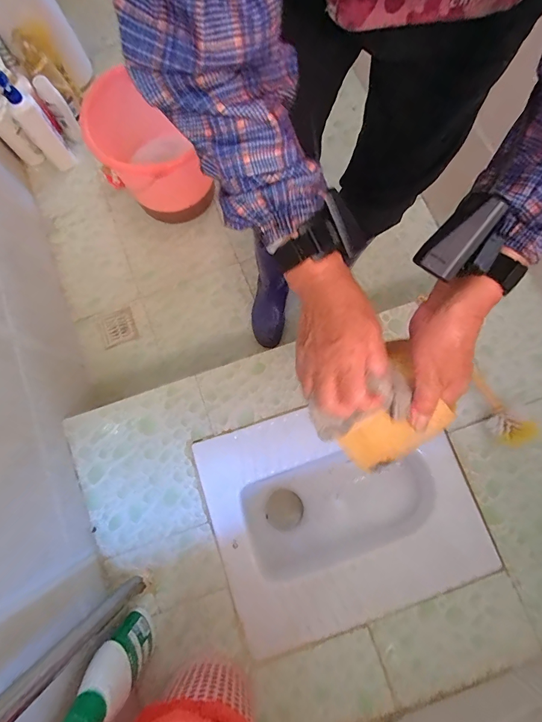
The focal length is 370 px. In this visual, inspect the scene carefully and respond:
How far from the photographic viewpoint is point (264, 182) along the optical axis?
29.9 centimetres

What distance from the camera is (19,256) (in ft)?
2.69

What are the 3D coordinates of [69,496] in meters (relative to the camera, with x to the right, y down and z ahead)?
(-0.378, 0.254, 0.687)

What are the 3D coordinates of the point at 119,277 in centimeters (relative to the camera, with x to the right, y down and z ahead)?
(-41.9, -23.1, 101.2)

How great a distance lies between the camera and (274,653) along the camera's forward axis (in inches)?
27.52

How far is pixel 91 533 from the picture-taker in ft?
2.37

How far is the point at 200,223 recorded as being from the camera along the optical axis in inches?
41.33

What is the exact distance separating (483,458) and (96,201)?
116.5cm

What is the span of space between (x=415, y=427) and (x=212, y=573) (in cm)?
56.1

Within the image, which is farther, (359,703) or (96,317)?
(96,317)

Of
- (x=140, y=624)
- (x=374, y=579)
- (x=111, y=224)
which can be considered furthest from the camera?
(x=111, y=224)

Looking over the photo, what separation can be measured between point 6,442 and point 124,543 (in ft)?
0.98

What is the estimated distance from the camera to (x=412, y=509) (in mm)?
782

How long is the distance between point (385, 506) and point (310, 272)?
65.3 cm

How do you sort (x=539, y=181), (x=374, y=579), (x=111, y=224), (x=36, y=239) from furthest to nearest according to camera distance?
1. (x=111, y=224)
2. (x=36, y=239)
3. (x=374, y=579)
4. (x=539, y=181)

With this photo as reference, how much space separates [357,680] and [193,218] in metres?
1.14

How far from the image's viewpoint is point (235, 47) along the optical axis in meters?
0.24

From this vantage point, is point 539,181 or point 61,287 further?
point 61,287

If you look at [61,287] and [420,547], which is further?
[61,287]

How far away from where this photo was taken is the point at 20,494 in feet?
1.86

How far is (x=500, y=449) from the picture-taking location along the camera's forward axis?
770mm

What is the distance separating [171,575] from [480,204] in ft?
2.56

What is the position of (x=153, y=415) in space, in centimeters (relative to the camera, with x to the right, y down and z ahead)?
(-24.6, 11.4, 76.9)
